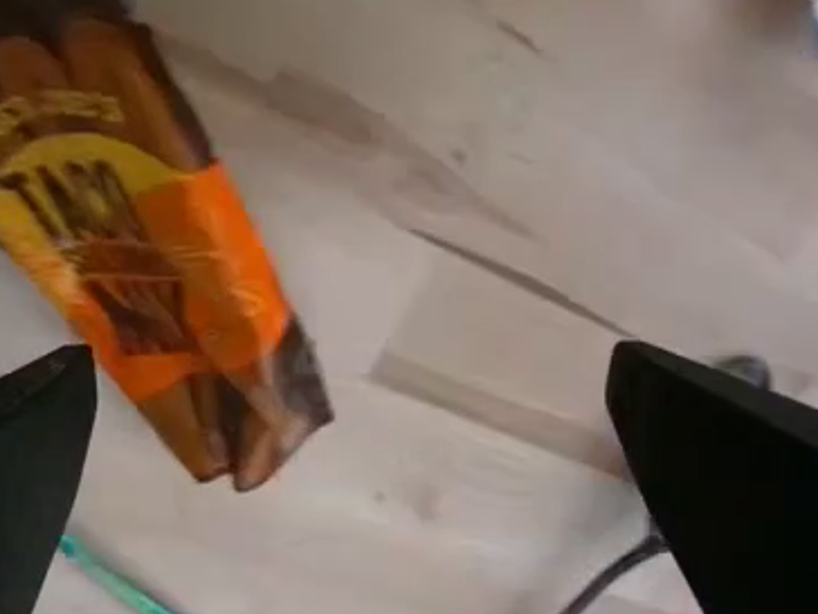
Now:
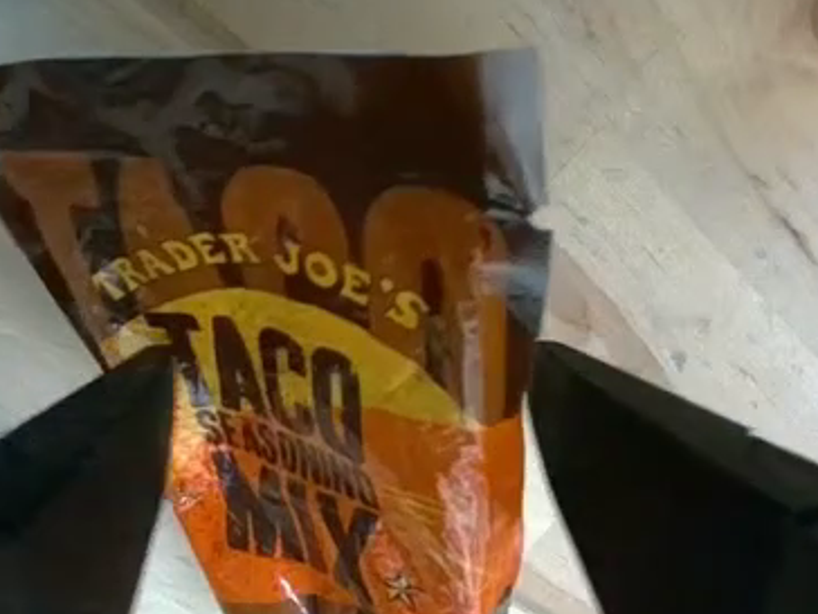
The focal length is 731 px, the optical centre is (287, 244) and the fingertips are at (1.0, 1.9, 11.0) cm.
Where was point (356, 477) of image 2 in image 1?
[157, 257]
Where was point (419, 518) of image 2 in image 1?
[196, 268]
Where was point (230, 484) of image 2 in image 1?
[107, 305]
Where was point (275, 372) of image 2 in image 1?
[85, 195]
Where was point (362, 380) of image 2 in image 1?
[120, 175]
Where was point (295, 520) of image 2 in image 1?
[152, 315]
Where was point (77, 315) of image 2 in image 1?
out of view
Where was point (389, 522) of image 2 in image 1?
[187, 282]
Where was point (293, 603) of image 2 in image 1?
[176, 384]
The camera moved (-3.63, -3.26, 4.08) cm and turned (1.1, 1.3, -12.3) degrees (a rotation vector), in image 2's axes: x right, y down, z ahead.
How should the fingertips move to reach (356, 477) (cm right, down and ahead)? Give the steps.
Same point in image 1: (157, 257)
Lens distortion: small
Corrected for the turn = (157, 257) rotated by (-1.1, -1.3, 12.3) degrees = (139, 241)
Parallax in y = 241 − 477 = -236 px
Pixels from centre = 241 − 244 = -3 px
Depth = (focal length × move down − pixels from centre × move ahead) / parallax = (731 × (-3.26) − (-3) × 4.08) / (-236) = (-2383.06 − (-12.24)) / (-236) = -2370.82 / (-236) = 10.0 cm
Right of the camera = (x − centre x) × depth / focal length = (356 − 287) × 10.0 / 731 = 0.9 cm
Down from the camera = (y − centre y) × depth / focal length = (477 − 244) × 10.0 / 731 = 3.2 cm
Offset = (right, down, depth) − fingertips = (0.9, 3.2, 10.0) − (1.0, 1.9, 11.0) = (-0.1, 1.3, -1.0) cm
Between the fingers? yes
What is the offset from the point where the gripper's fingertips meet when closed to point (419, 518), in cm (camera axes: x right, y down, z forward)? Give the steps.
Same point in image 1: (196, 268)
Lens distortion: small
Corrected for the turn = (196, 268) rotated by (-1.1, -1.3, 12.3) degrees = (175, 260)
Parallax in y = 260 − 518 = -258 px
Pixels from centre = 260 − 244 = 16 px
Depth = (focal length × move down − pixels from centre × move ahead) / parallax = (731 × (-3.26) − 16 × 4.08) / (-258) = (-2383.06 − 65.28) / (-258) = -2448.34 / (-258) = 9.5 cm
Right of the camera = (x − centre x) × depth / focal length = (419 − 287) × 9.5 / 731 = 1.7 cm
Down from the camera = (y − centre y) × depth / focal length = (518 − 244) × 9.5 / 731 = 3.6 cm
Offset = (right, down, depth) − fingertips = (1.7, 3.6, 9.5) − (1.0, 1.9, 11.0) = (0.7, 1.7, -1.5) cm
Between the fingers? maybe
